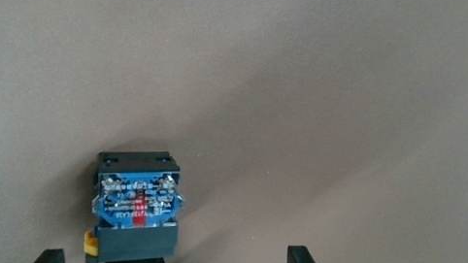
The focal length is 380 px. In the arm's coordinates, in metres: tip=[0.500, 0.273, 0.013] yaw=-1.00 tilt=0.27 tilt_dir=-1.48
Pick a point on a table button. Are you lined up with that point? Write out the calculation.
Table button: pixel (136, 216)
Spot straight below the gripper: (170, 230)
Error right in the image ≈ -0.016 m
Error up in the image ≈ 0.022 m
Image right, in the arm's axes = (cos(yaw), sin(yaw)) = (cos(-1.00), sin(-1.00)) = (0.540, -0.841)
Image up, in the arm's axes = (-sin(yaw), cos(yaw)) = (0.841, 0.540)
Move = error right × image right + error up × image up = -0.016 × (0.540, -0.841) + 0.022 × (0.841, 0.540) = (0.010, 0.025) m
Target = tip + move = (0.500, 0.273) + (0.010, 0.025) = (0.510, 0.298) m
Length of the move = √(0.010² + 0.025²) = 0.027 m
Lined up (within 0.02 m)? 0.027 ≥ 0.02, so no
